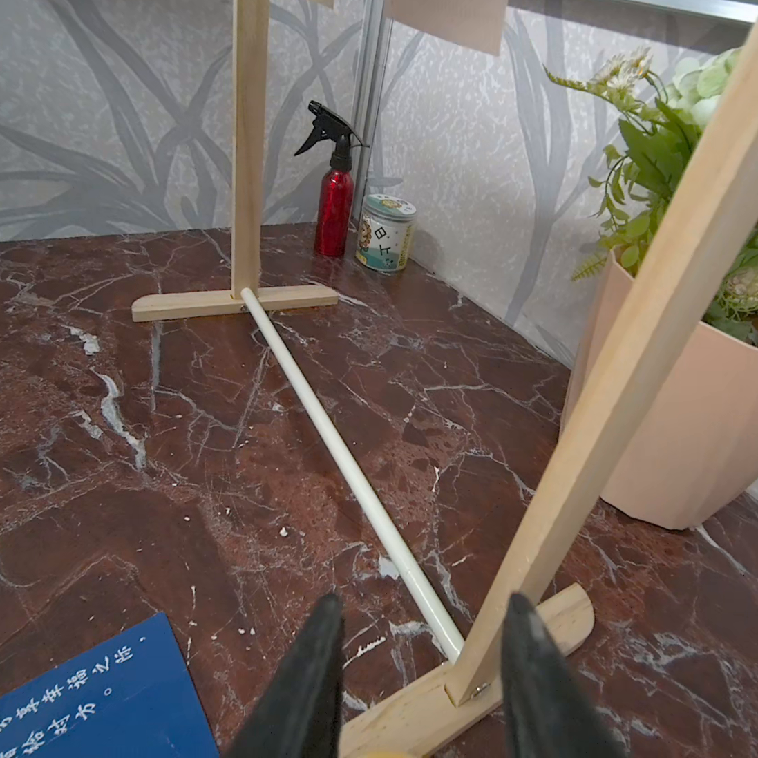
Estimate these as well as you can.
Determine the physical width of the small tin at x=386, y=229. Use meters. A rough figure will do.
About 0.08 meters.
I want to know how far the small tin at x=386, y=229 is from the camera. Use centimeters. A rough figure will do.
About 68 centimeters.
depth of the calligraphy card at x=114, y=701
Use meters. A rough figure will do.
About 0.23 meters.
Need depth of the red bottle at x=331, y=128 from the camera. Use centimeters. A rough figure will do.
About 63 centimeters.
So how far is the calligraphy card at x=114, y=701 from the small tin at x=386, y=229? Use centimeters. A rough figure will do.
About 56 centimeters.
